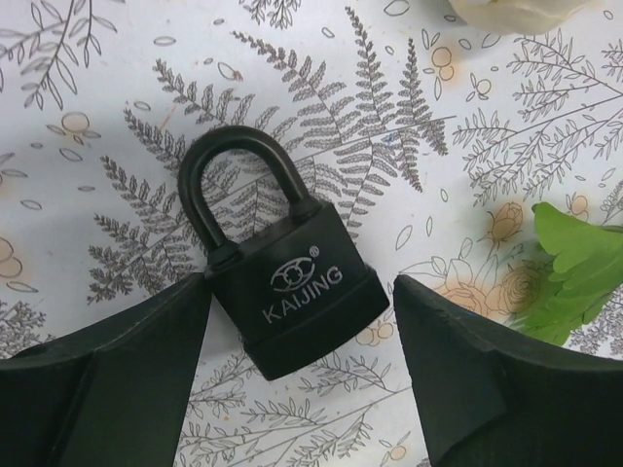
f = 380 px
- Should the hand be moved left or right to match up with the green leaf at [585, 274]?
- Right for the green leaf at [585, 274].
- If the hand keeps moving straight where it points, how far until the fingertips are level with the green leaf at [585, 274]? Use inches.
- Estimated 0.5 inches.
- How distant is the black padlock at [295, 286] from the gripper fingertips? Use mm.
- About 17 millimeters.
